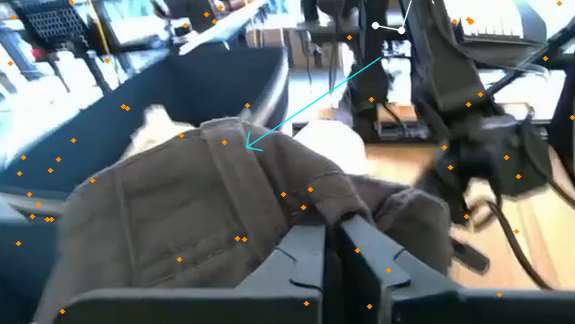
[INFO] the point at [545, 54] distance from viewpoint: 545 mm
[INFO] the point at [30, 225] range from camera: 316 mm
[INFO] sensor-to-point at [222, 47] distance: 603 mm
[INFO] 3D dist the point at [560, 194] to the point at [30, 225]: 717 mm
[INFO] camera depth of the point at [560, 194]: 535 mm
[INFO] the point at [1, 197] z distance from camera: 340 mm
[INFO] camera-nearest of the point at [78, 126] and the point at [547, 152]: the point at [547, 152]
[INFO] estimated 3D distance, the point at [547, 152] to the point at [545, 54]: 327 mm
